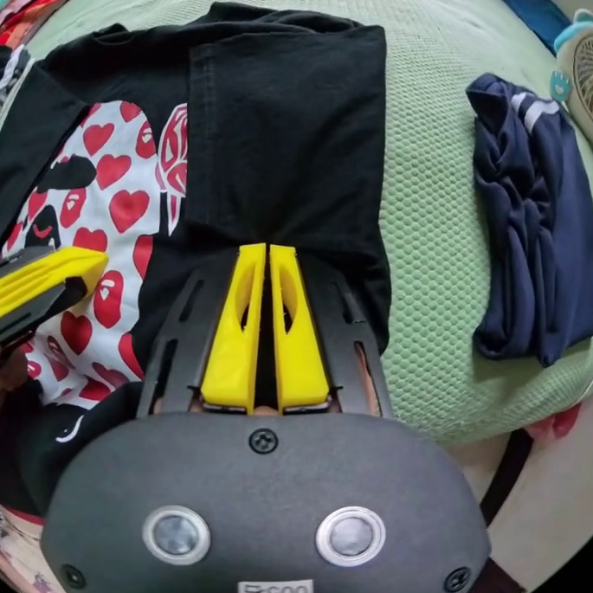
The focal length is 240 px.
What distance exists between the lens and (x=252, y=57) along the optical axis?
14.7 centimetres

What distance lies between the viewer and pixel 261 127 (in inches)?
5.91

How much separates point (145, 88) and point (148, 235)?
0.526ft

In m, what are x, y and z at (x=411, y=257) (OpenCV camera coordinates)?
(0.080, -0.025, 0.156)

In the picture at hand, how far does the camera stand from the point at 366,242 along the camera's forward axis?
0.145 m

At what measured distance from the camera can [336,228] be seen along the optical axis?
14.7 cm

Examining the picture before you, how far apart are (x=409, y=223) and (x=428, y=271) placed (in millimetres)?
36

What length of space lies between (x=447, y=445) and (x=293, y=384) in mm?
248

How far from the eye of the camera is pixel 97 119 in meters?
0.144

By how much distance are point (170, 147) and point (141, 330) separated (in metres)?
0.146

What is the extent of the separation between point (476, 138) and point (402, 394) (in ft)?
0.699

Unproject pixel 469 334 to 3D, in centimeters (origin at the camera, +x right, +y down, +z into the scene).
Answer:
(13.0, 3.2, 15.7)

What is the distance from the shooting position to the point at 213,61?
0.146 metres

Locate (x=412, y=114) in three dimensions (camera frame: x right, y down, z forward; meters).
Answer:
(0.104, -0.147, 0.155)

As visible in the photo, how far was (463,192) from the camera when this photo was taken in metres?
0.161

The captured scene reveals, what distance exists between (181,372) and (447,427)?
0.711 ft

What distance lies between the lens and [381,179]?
14.5 cm

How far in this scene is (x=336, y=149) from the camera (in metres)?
0.149
